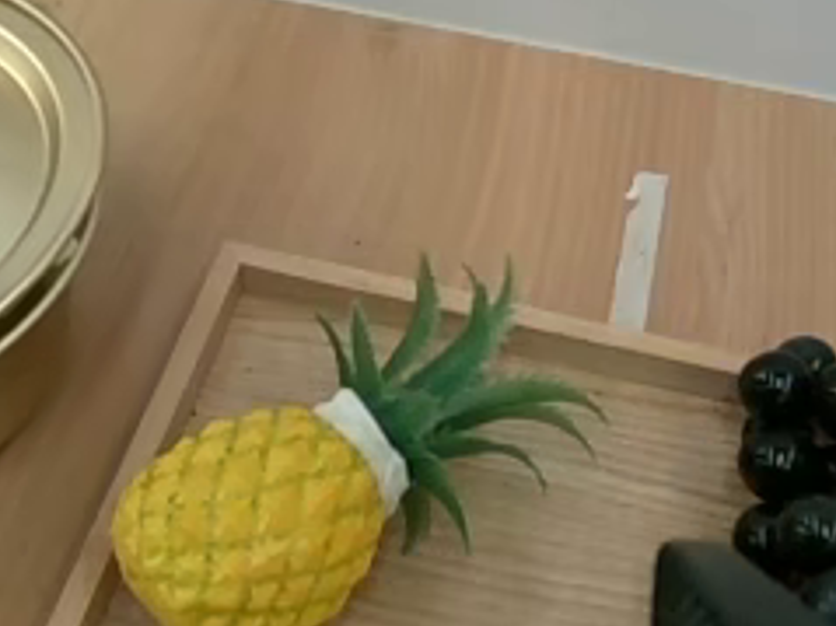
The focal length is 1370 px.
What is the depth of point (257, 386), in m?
0.414
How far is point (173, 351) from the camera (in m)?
0.432
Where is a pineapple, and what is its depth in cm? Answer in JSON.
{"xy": [253, 526], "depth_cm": 31.9}
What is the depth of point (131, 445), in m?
0.380
